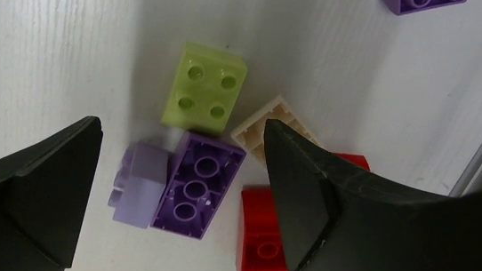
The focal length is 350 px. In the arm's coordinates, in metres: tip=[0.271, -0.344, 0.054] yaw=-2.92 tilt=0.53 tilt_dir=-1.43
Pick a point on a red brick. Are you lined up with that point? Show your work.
Red brick: at (267, 245)
Spot straight below the gripper: (180, 105)
Gap right in the image ≈ 0.050 m
Gap up in the image ≈ -0.094 m
Image right, in the arm's axes = (cos(yaw), sin(yaw)) = (cos(-2.92), sin(-2.92)) = (-0.976, -0.220)
Image up, in the arm's axes = (-sin(yaw), cos(yaw)) = (0.220, -0.976)
Move = gap right * image right + gap up * image up = 0.050 * (-0.976, -0.220) + (-0.094) * (0.220, -0.976) = (-0.069, 0.081) m
Target = tip + move = (0.271, -0.344) + (-0.069, 0.081) = (0.202, -0.263) m
Distance to move = sqrt((-0.069)^2 + 0.081^2) = 0.106 m
Lined up (within 0.02 m)? 0.106 >= 0.02, so no
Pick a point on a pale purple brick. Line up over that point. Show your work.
Pale purple brick: at (140, 184)
Spot straight below the gripper: (180, 105)
Gap right in the image ≈ -0.021 m
Gap up in the image ≈ -0.038 m
Image right, in the arm's axes = (cos(yaw), sin(yaw)) = (cos(-2.92), sin(-2.92)) = (-0.976, -0.220)
Image up, in the arm's axes = (-sin(yaw), cos(yaw)) = (0.220, -0.976)
Move = gap right * image right + gap up * image up = -0.021 * (-0.976, -0.220) + (-0.038) * (0.220, -0.976) = (0.012, 0.042) m
Target = tip + move = (0.271, -0.344) + (0.012, 0.042) = (0.283, -0.302) m
Distance to move = sqrt(0.012^2 + 0.042^2) = 0.044 m
Already lined up (within 0.02 m)? 0.044 >= 0.02, so no
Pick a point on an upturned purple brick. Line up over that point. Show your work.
Upturned purple brick: at (198, 184)
Spot straight below the gripper: (180, 105)
Gap right in the image ≈ 0.010 m
Gap up in the image ≈ -0.048 m
Image right, in the arm's axes = (cos(yaw), sin(yaw)) = (cos(-2.92), sin(-2.92)) = (-0.976, -0.220)
Image up, in the arm's axes = (-sin(yaw), cos(yaw)) = (0.220, -0.976)
Move = gap right * image right + gap up * image up = 0.010 * (-0.976, -0.220) + (-0.048) * (0.220, -0.976) = (-0.020, 0.045) m
Target = tip + move = (0.271, -0.344) + (-0.020, 0.045) = (0.251, -0.299) m
Distance to move = sqrt((-0.020)^2 + 0.045^2) = 0.049 m
Already lined up (within 0.02 m)? 0.049 >= 0.02, so no
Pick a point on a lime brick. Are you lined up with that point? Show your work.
Lime brick: at (204, 85)
Spot straight below the gripper: (180, 105)
Gap right in the image ≈ 0.012 m
Gap up in the image ≈ 0.011 m
Image right, in the arm's axes = (cos(yaw), sin(yaw)) = (cos(-2.92), sin(-2.92)) = (-0.976, -0.220)
Image up, in the arm's axes = (-sin(yaw), cos(yaw)) = (0.220, -0.976)
Move = gap right * image right + gap up * image up = 0.012 * (-0.976, -0.220) + 0.011 * (0.220, -0.976) = (-0.009, -0.013) m
Target = tip + move = (0.271, -0.344) + (-0.009, -0.013) = (0.262, -0.357) m
Distance to move = sqrt((-0.009)^2 + (-0.013)^2) = 0.016 m
Lined up (within 0.02 m)? 0.016 < 0.02, so yes
